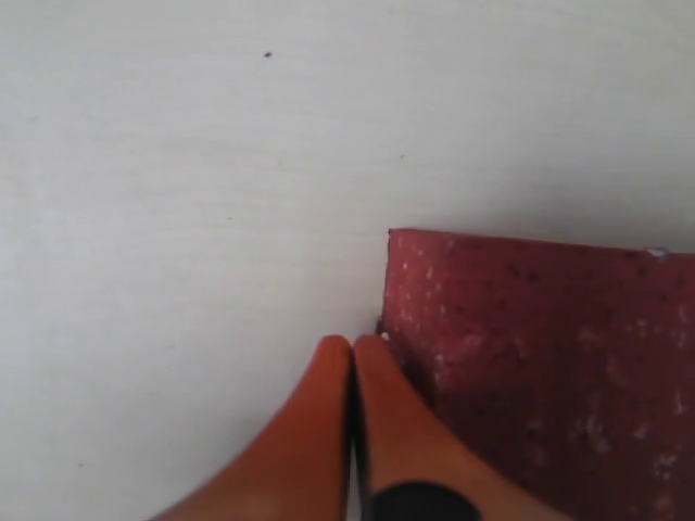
the point at (x=163, y=170) depth from viewpoint (cm) ... 13.6
camera depth of the point at (x=329, y=122) (cm) ... 14.3
real distance the point at (x=329, y=122) to the point at (x=142, y=52) (cm) ... 4.9
